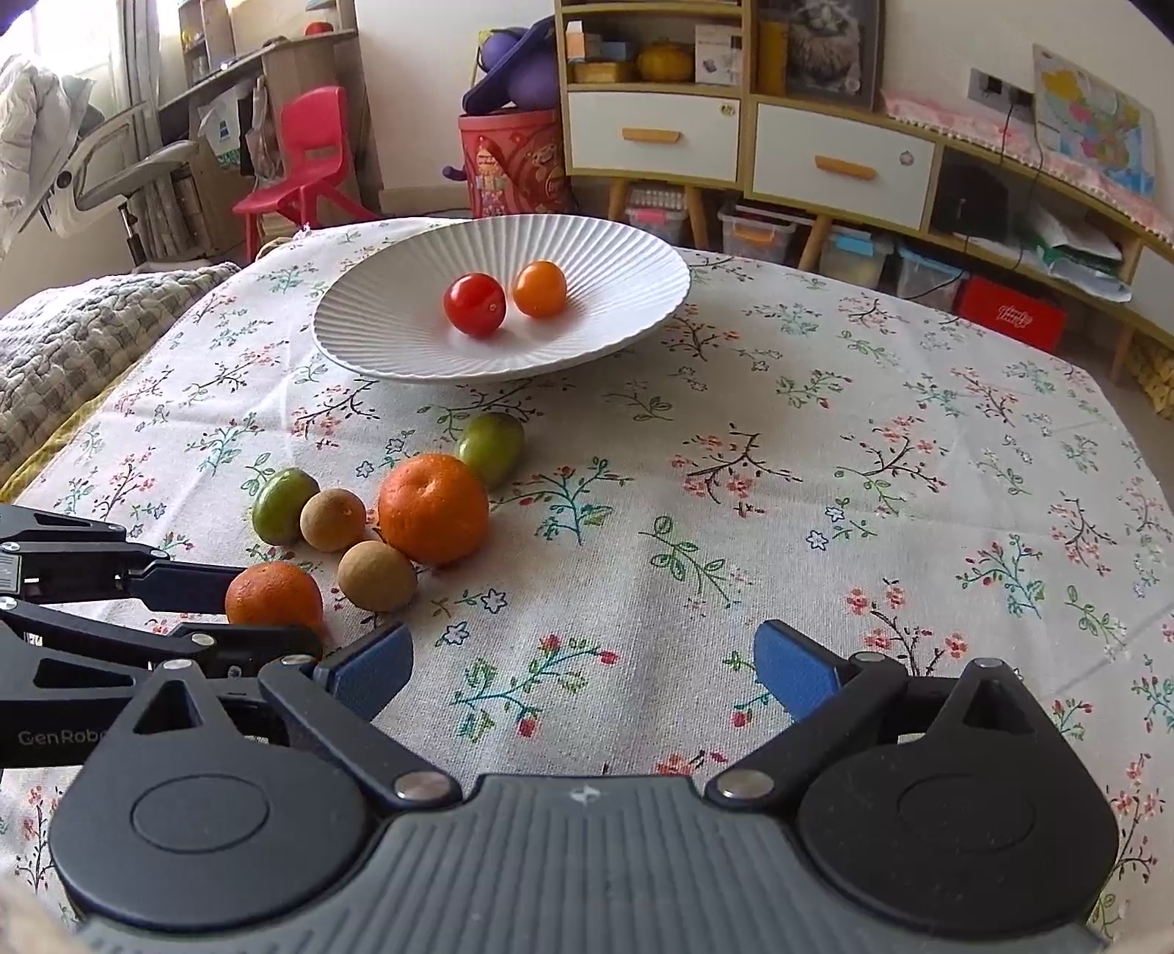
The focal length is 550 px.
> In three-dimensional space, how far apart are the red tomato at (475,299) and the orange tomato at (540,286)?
4.0 centimeters
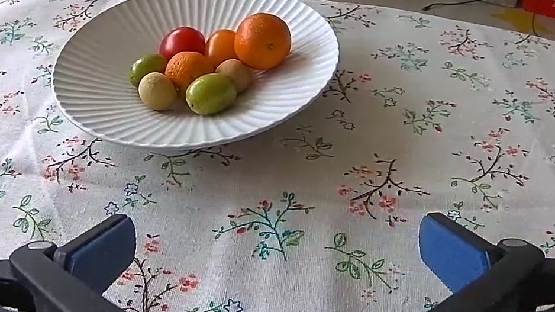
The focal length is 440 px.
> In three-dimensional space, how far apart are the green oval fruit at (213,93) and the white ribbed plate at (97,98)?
8.3 centimeters
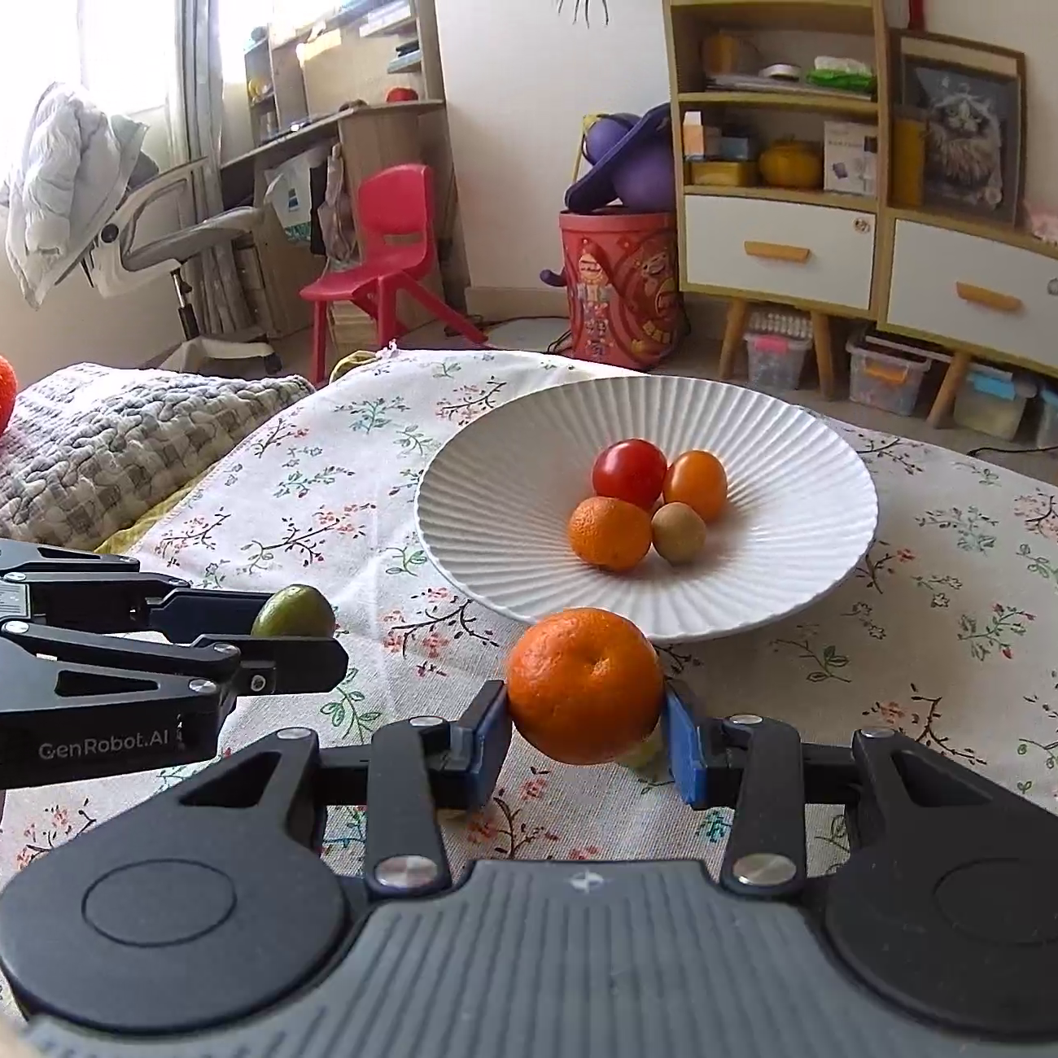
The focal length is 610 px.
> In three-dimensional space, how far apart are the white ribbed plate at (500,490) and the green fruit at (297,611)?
13.5 centimeters
